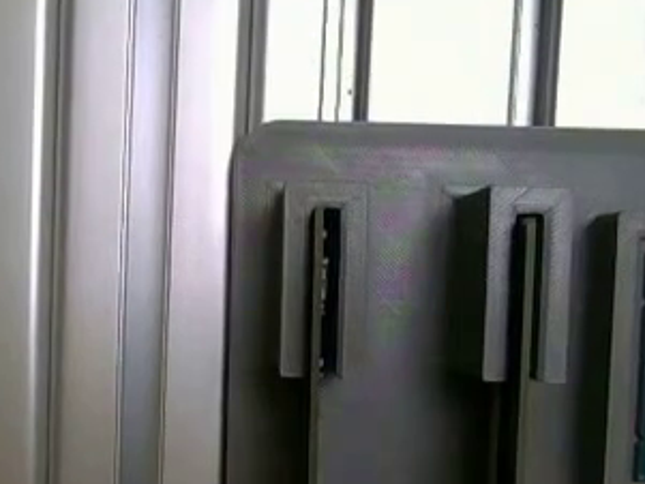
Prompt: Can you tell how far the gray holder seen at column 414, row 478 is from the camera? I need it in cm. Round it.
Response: 17 centimetres

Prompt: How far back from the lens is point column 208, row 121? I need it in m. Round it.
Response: 0.18 metres

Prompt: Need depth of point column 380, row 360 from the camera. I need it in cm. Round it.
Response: 17 centimetres

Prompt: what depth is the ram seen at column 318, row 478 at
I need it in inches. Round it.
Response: 7 inches

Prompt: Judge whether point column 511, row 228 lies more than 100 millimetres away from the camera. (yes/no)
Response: yes

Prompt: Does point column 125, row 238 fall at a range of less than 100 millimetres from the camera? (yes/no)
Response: no

